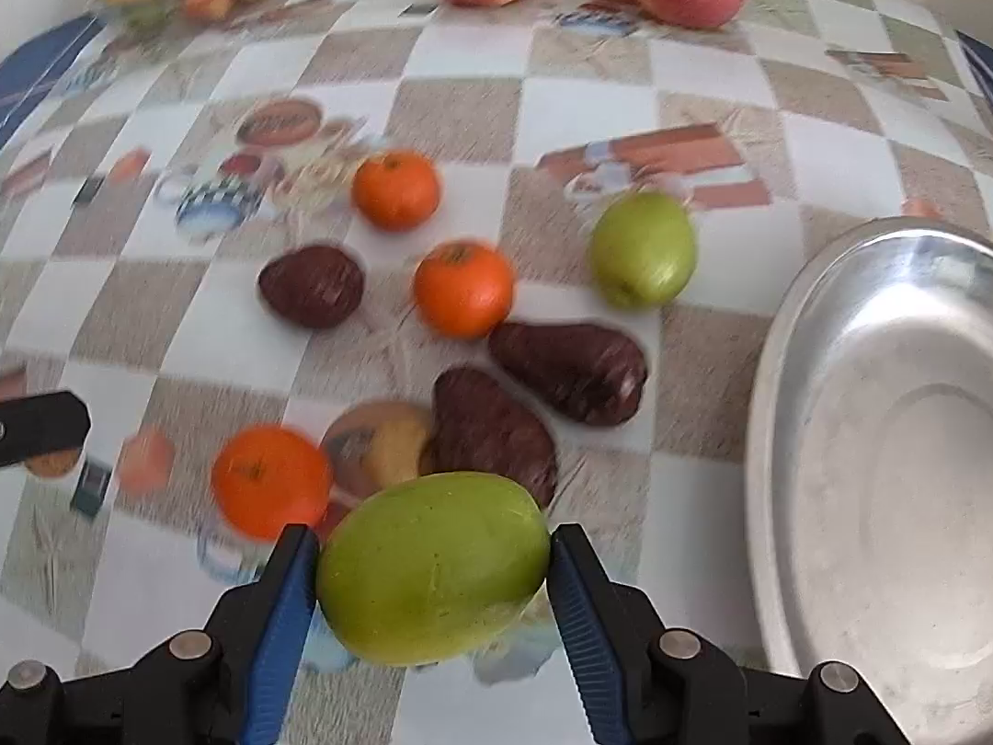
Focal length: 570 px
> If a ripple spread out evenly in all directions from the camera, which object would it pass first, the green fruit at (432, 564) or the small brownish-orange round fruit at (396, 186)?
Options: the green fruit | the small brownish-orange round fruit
the green fruit
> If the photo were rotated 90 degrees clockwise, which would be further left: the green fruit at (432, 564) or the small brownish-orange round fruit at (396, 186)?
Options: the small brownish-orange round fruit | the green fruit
the green fruit
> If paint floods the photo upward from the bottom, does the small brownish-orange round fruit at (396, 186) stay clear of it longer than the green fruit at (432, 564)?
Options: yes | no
yes
